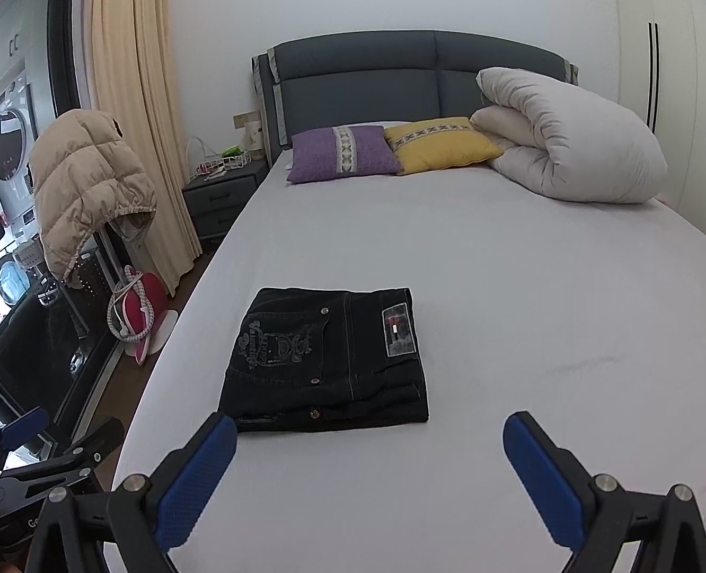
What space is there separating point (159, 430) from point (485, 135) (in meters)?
1.39

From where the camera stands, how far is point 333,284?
0.57 m

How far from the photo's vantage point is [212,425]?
0.09 m

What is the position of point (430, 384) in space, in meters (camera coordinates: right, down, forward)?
(0.092, 0.116, 0.373)

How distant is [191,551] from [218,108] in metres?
2.20

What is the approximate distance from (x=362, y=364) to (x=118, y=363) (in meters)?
1.41

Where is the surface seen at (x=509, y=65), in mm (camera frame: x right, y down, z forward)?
(920, -1393, 1514)

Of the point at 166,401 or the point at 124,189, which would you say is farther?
the point at 124,189

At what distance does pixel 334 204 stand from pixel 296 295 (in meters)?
0.49

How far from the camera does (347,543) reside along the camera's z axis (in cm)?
23.1

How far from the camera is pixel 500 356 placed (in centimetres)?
39.5

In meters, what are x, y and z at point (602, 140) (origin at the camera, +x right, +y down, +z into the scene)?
(0.718, -0.460, 0.690)

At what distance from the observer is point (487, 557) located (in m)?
0.20

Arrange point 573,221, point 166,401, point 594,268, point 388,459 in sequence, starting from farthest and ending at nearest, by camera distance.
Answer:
point 573,221 → point 594,268 → point 166,401 → point 388,459

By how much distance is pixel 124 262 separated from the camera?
4.038 feet

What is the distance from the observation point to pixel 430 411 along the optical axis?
1.124 feet

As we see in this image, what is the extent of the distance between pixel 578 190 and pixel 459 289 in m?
0.63

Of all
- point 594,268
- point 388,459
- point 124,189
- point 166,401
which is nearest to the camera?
point 388,459

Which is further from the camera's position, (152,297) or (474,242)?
(152,297)

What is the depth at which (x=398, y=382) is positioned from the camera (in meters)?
0.36

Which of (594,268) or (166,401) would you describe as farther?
(594,268)

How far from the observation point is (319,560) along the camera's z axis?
21.8 cm

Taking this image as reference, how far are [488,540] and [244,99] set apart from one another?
2234 millimetres
